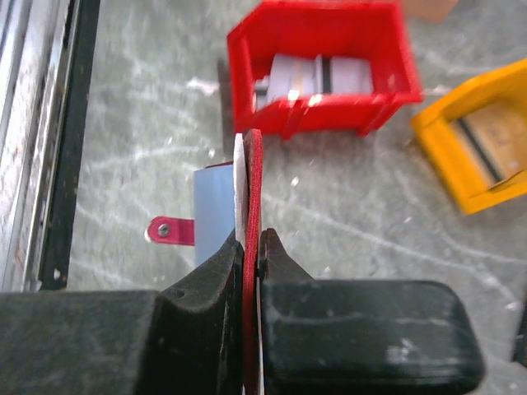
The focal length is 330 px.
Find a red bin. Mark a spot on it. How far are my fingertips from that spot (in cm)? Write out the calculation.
Where the fingertips would meet: at (262, 231), depth: about 14.9 cm
Red bin: at (305, 29), depth: about 34.4 cm
Forward = object depth - fingertip depth = 34.4 - 14.9 = 19.5 cm
Right of the fingertips: about 4.1 cm
Down from the fingertips: about -19.5 cm
Straight-line distance = sqrt(forward^2 + right^2 + down^2) = sqrt(19.5^2 + 4.1^2 + (-19.5)^2) = 27.9 cm
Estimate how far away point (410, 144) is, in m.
0.38
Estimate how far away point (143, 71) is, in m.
0.36
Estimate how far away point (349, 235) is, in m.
0.34
